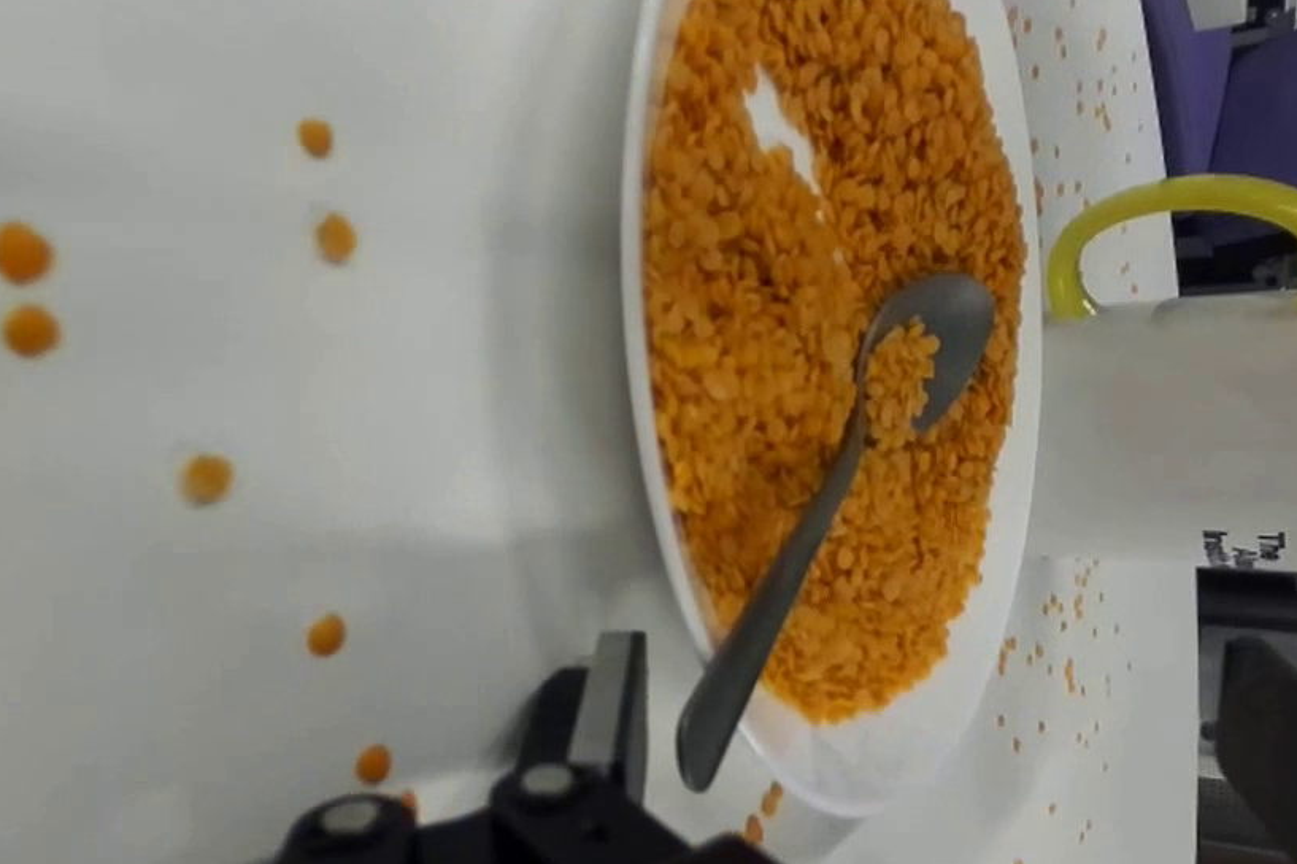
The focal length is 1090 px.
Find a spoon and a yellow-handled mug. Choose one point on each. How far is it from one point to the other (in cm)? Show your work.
Spoon: at (946, 299), depth ≈ 22.3 cm
Yellow-handled mug: at (1215, 391), depth ≈ 28.9 cm
Offset in the image plane ≈ 8.6 cm
Depth offset = 28.9 − 22.3 = 6.6 cm
Total distance = √(offset in the image plane² + depth offset²) = √(8.6² + 6.6²) = 10.8 cm
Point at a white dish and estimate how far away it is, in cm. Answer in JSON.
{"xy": [848, 764], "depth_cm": 20.2}
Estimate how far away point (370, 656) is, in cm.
12.1
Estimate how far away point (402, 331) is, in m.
0.12
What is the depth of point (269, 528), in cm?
10.9
